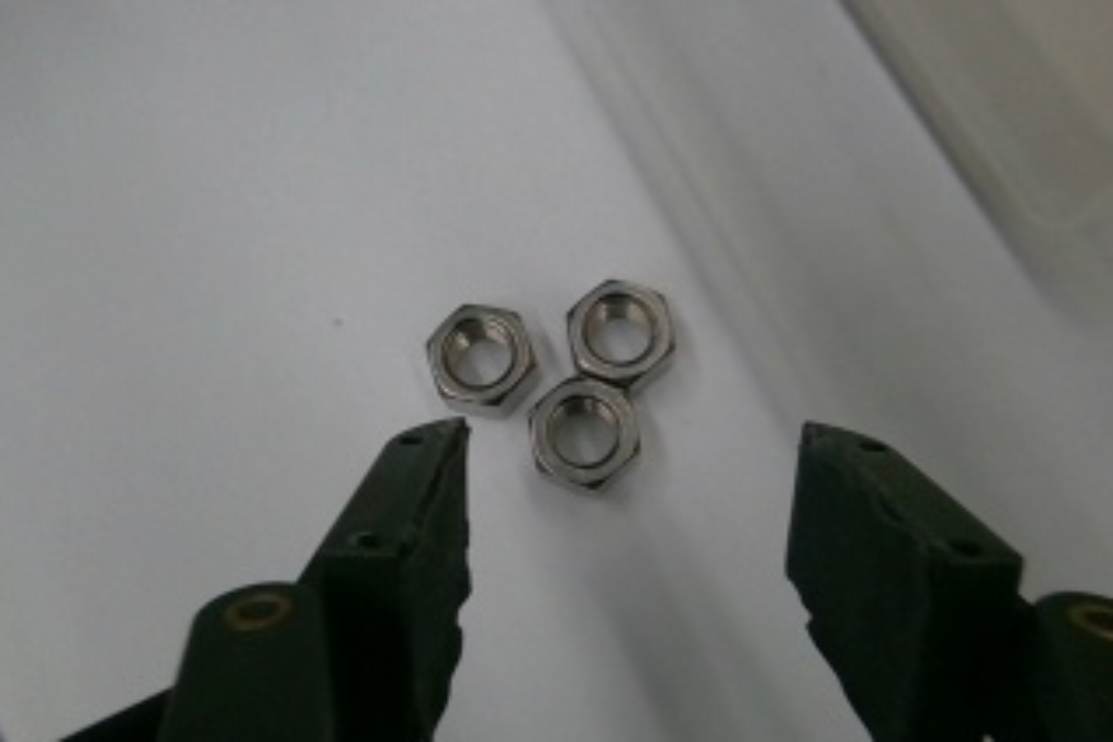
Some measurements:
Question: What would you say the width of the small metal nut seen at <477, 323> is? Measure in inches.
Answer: roughly 0.9 inches

